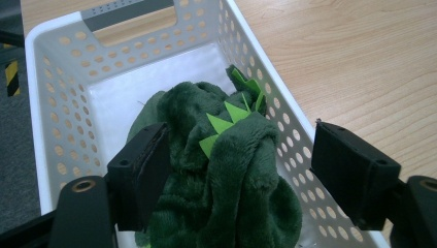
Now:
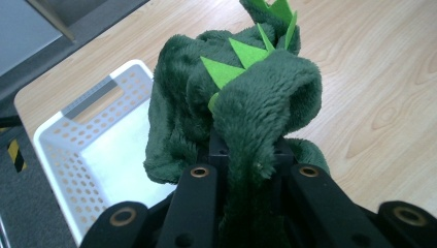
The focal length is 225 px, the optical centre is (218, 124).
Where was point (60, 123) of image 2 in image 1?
[73, 29]
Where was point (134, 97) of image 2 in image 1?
[186, 36]
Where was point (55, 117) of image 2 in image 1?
[70, 16]
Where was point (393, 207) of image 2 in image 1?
on the gripper
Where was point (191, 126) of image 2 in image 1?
moved
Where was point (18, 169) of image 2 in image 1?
[9, 93]
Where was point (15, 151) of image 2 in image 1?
[13, 73]
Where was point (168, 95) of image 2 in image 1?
moved
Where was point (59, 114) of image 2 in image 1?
[77, 14]
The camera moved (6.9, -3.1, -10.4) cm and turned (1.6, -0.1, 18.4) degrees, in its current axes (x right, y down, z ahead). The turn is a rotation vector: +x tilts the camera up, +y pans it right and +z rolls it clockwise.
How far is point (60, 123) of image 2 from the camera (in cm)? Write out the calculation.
Match in image 1: (73, 29)
Lens distortion: small
With the camera's turn undone = (73, 29) rotated by (-1.6, 0.1, -18.4) degrees = (53, 86)
Shift in y = 86 - 123 = -37 px
Pixels from centre = 86 - 124 = -38 px
Depth = (focal length × move down - pixels from centre × move ahead) / shift = (225 × (-3.1) - (-38) × (-10.4)) / (-37) = (-697.5 - 395.2) / (-37) = -1092.7 / (-37) = 29.5 cm
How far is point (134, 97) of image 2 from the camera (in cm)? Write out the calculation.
Match in image 1: (186, 36)
Lens distortion: small
With the camera's turn undone = (186, 36) rotated by (-1.6, 0.1, -18.4) degrees = (162, 57)
Shift in y = 57 - 97 = -40 px
Pixels from centre = 57 - 124 = -67 px
Depth = (focal length × move down - pixels from centre × move ahead) / shift = (225 × (-3.1) - (-67) × (-10.4)) / (-40) = (-697.5 - 696.8) / (-40) = -1394.3 / (-40) = 34.9 cm
